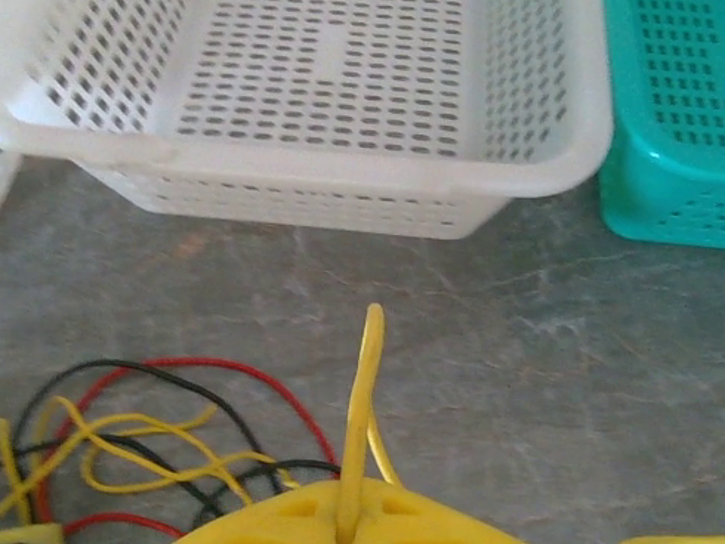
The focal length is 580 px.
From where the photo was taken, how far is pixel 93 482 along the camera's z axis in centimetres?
26.1

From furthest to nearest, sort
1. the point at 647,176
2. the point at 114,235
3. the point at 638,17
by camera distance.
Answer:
the point at 638,17, the point at 114,235, the point at 647,176

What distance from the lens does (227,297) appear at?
0.308 metres

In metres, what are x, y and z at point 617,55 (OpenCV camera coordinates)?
(0.107, -0.091, 0.246)

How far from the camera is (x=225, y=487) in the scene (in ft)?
0.857

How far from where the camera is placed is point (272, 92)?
37.2 cm

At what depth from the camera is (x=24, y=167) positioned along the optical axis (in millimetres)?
345

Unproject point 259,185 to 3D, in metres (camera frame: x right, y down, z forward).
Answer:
(-0.039, -0.033, 0.221)

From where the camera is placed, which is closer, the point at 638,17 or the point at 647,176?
the point at 647,176

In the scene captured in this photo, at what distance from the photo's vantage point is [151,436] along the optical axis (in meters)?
0.273

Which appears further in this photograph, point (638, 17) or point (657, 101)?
point (638, 17)

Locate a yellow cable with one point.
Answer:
[358, 385]

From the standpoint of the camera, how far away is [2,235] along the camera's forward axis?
0.324m

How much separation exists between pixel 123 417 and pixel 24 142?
0.440ft

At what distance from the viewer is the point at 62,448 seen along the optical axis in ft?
0.877

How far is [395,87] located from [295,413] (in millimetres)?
215

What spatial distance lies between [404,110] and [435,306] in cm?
13.2

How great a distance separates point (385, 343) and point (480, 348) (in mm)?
49
